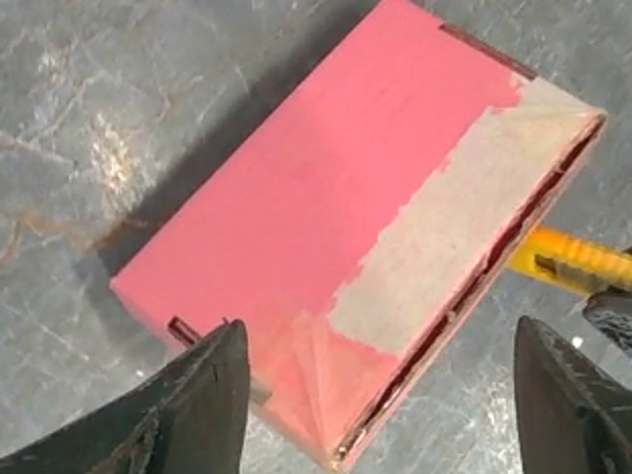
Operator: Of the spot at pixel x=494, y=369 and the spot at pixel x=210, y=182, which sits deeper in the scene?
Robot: The spot at pixel x=494, y=369
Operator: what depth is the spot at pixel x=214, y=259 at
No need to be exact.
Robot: Approx. 0.22 metres
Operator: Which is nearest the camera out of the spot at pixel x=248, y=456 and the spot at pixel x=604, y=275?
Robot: The spot at pixel x=604, y=275
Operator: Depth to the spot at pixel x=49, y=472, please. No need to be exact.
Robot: Approx. 0.08 metres
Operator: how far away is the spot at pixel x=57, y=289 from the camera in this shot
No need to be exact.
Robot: Approx. 0.23 metres
